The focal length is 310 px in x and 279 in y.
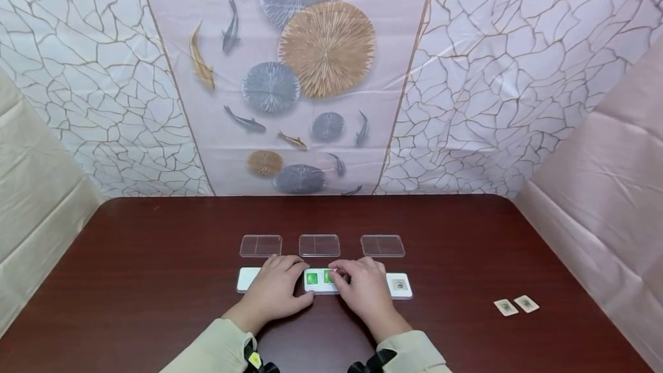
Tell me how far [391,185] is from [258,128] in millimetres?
340

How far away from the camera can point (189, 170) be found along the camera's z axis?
68.1 centimetres

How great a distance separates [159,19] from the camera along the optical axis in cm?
44.7

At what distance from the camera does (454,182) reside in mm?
764

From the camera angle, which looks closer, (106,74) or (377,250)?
(106,74)

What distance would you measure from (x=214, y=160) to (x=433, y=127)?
1.484ft

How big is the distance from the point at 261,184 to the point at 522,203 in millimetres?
604

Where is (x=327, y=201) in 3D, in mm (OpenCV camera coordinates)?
(-12, 42, 791)

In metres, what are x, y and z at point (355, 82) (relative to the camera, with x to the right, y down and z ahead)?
(0.040, -0.194, 0.544)

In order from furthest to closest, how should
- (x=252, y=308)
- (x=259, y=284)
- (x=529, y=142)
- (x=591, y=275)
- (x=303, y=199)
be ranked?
(x=303, y=199), (x=529, y=142), (x=591, y=275), (x=259, y=284), (x=252, y=308)

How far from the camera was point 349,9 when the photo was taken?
1.515 feet

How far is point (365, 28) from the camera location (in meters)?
0.484

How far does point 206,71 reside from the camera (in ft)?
1.648

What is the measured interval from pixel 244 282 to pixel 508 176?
0.645 meters

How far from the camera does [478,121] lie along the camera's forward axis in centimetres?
62.9

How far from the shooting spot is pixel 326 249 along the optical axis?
2.107 ft

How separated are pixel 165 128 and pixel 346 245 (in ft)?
1.464

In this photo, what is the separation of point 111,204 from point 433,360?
0.765m

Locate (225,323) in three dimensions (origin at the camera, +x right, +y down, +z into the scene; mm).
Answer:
(-155, 221, 437)

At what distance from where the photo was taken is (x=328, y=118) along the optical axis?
23.24 inches

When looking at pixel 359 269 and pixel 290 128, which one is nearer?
pixel 359 269

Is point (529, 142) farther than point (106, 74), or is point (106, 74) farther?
point (529, 142)

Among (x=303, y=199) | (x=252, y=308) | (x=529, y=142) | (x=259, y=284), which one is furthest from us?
(x=303, y=199)
